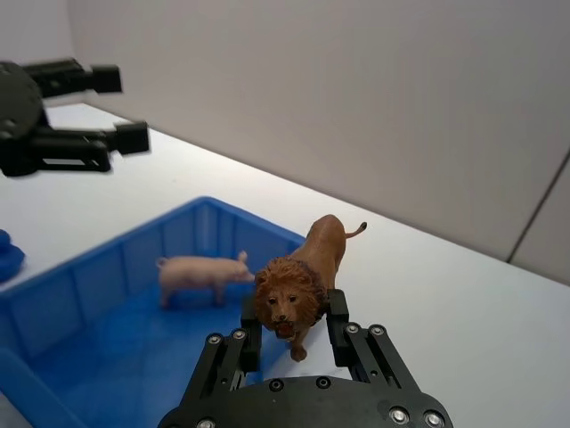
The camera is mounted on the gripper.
Prompt: Guess how far the surface at (284, 83) is from the lens. Report lengths in centimeters. A rough figure will do. Answer in JSON.
Response: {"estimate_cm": 56}

Prompt: distance camera the pale pink pig
Report lengths in centimeters. A rough figure will do. Answer in JSON.
Response: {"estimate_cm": 33}

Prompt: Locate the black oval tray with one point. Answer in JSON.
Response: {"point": null}

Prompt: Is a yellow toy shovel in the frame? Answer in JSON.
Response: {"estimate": false}

Prompt: Estimate how far from the lens the blue box at (117, 267) is. Report lengths in centimeters. A rough figure will do. Answer in JSON.
Response: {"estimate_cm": 32}

